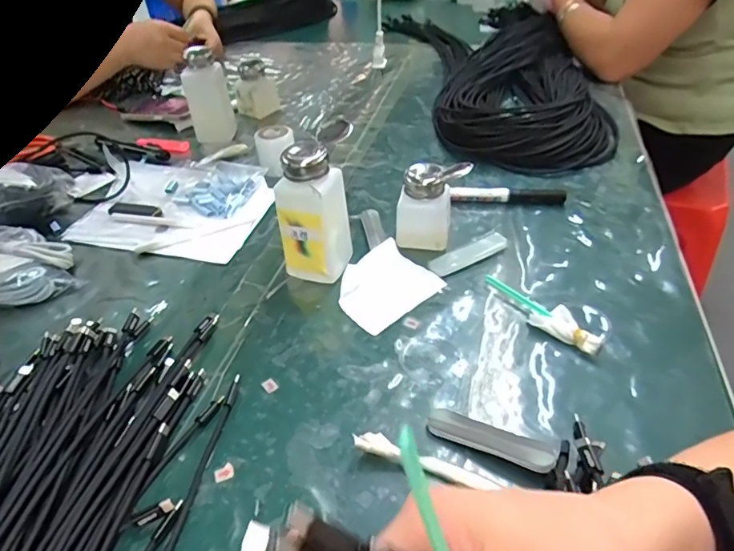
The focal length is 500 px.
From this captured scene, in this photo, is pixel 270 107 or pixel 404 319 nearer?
pixel 404 319

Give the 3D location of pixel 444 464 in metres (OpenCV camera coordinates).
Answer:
(0.051, 0.125, 0.330)

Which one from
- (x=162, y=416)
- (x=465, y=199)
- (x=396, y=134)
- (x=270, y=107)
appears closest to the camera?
(x=162, y=416)

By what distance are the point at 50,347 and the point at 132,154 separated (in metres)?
0.383

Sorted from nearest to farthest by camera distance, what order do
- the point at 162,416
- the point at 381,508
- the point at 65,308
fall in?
the point at 381,508, the point at 162,416, the point at 65,308

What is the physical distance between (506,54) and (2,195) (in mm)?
801

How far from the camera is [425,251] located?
508 mm

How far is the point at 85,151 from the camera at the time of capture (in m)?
0.740

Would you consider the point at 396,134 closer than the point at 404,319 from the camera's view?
No

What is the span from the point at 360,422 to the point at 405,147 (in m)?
0.451

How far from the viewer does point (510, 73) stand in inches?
33.81

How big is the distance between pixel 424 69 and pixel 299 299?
2.206 feet

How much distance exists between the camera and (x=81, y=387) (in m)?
0.388

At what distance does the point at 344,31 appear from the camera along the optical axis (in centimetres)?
189.0

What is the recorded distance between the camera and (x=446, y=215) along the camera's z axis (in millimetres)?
491

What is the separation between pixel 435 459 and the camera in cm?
33.2

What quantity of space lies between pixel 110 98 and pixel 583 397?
920 millimetres

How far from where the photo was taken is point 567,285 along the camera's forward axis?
46.0 cm

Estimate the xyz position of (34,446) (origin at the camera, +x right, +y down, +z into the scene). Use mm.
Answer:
(-230, 118, 345)

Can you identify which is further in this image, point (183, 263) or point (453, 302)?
point (183, 263)

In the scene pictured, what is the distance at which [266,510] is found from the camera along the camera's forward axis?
1.039ft

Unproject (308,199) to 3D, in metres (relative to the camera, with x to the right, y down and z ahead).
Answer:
(-0.050, -0.064, 0.423)

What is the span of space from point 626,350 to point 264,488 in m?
0.294
